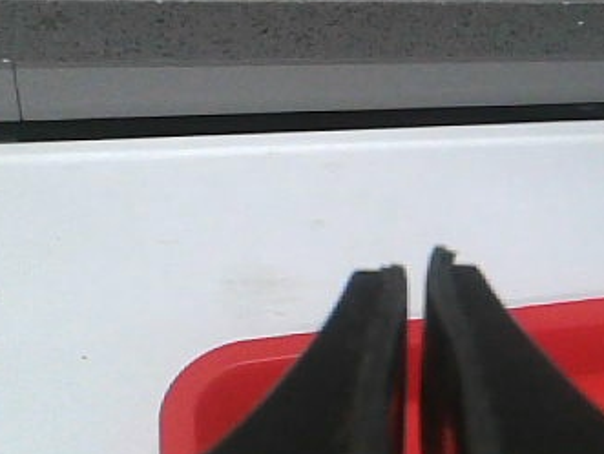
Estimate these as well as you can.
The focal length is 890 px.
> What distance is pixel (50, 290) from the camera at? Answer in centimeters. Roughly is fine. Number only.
47
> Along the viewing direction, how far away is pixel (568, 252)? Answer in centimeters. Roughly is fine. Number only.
50
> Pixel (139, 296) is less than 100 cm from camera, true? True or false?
True.
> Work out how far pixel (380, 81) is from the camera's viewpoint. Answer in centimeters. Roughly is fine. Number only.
56
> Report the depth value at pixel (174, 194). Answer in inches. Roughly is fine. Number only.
21
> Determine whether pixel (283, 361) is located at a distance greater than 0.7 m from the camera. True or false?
False.
